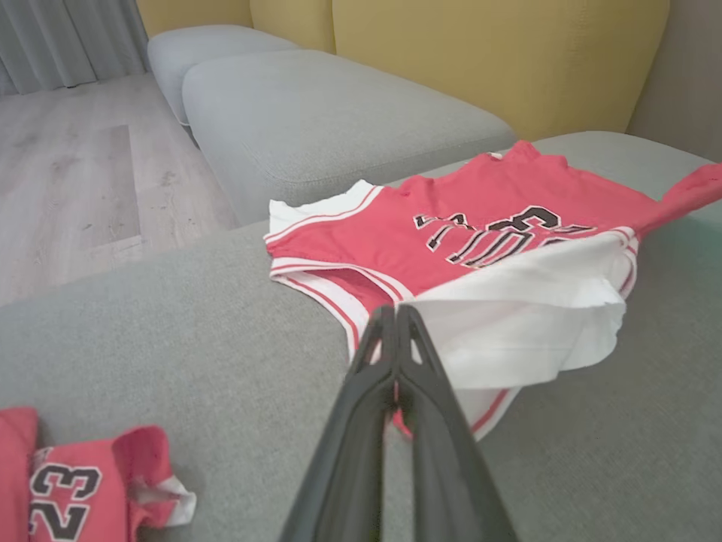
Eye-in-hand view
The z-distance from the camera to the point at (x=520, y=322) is 0.132 m.
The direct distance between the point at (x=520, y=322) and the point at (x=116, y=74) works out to 3.660 m.
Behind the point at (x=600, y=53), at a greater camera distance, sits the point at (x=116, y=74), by 2.214 m.
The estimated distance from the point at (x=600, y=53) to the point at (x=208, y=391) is 0.877 m.
